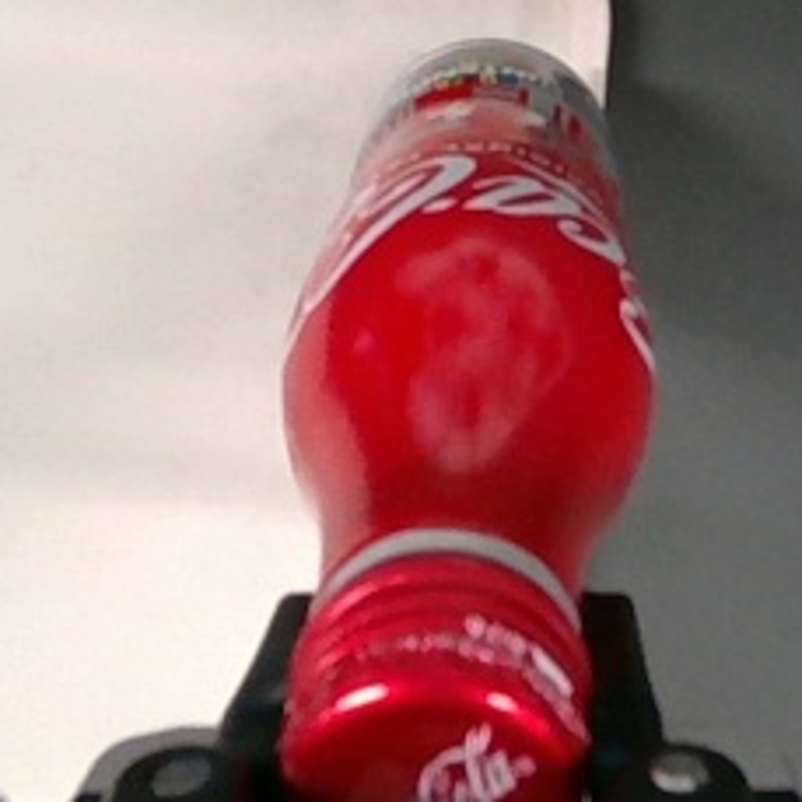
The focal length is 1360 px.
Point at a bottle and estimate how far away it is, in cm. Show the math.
Pixel: (474, 365)
Opposite edges: (294, 474), (631, 477)
Size in pixels = √((631 − 294)² + (477 − 474)²) = 337 px
True size ≈ 4.0 cm
Distance = focal length × true size ÷ size in pixels = 1360 × 4.0 ÷ 337 = 16.1 cm
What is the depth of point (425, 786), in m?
0.111
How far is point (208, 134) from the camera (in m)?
0.339
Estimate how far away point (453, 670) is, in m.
0.110
